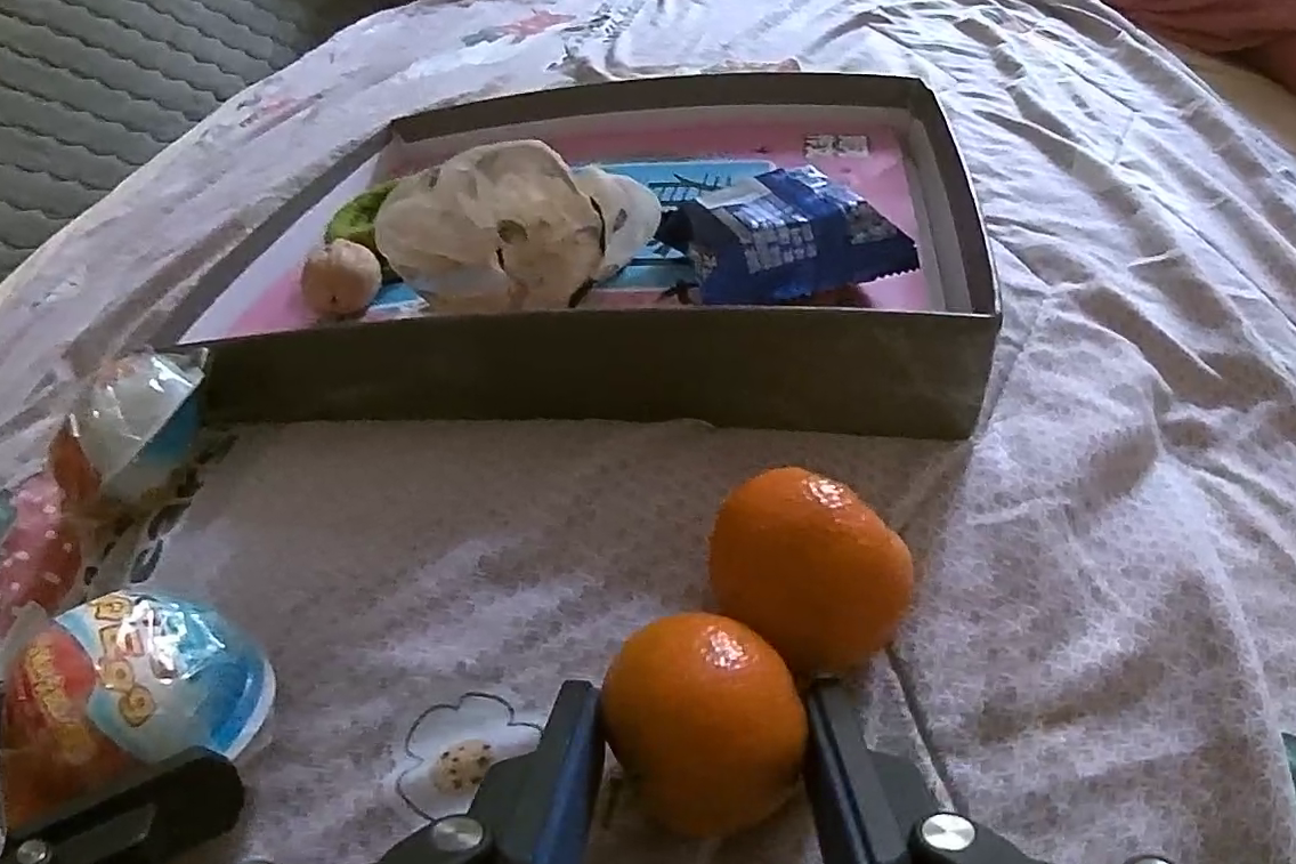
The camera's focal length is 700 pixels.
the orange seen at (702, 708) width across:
31 mm
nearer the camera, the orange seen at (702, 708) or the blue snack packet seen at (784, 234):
the orange
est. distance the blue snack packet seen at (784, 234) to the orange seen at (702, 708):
138 mm
